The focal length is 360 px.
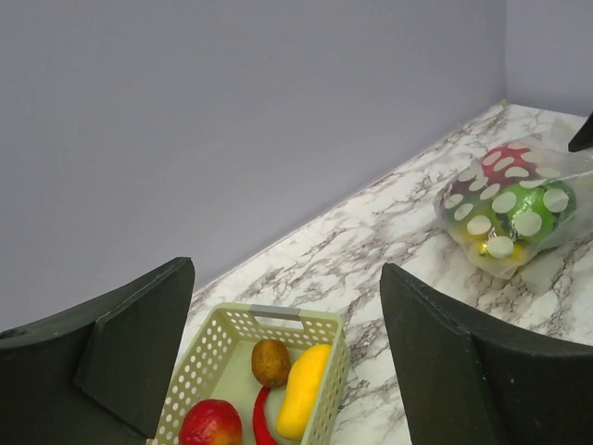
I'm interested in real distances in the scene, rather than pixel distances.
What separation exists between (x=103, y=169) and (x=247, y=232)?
0.915 feet

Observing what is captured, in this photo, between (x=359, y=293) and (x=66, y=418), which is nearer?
(x=66, y=418)

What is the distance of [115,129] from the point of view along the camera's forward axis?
535mm

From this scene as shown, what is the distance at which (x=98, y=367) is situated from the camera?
0.267 feet

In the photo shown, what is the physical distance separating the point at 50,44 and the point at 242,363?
1.652 ft

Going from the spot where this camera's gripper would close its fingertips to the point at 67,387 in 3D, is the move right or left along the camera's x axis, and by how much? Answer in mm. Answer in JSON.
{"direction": "left", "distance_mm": 39}

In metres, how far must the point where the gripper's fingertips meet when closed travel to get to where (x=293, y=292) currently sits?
0.487

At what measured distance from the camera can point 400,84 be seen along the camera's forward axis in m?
0.732

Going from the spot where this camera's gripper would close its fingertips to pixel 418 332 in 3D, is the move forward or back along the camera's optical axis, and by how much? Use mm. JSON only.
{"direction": "back", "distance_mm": 48}

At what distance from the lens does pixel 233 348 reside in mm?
565

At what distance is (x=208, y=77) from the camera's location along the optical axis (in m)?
0.563

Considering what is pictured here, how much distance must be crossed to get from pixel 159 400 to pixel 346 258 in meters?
0.547

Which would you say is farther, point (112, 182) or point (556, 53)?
point (556, 53)

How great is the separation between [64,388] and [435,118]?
86.8cm

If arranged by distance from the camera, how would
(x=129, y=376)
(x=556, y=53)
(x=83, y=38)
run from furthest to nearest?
1. (x=556, y=53)
2. (x=83, y=38)
3. (x=129, y=376)

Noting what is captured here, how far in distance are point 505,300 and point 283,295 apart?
338mm

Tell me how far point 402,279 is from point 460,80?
2.711 ft

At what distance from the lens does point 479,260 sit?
48.5 cm

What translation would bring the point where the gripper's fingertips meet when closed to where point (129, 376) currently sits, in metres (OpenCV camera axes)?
(-0.039, 0.021, -0.053)

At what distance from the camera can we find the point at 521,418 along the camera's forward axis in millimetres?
59

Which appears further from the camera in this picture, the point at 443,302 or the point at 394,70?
the point at 394,70

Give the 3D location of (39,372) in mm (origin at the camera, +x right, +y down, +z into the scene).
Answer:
(-46, 26, 63)

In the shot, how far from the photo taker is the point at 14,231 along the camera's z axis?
0.532 m

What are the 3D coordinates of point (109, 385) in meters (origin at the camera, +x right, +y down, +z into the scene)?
(-0.045, 0.038, 0.086)

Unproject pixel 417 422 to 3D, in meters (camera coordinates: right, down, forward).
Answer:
(0.034, 0.056, 0.102)

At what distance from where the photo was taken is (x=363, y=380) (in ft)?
1.530

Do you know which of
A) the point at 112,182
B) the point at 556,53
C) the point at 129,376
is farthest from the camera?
the point at 556,53
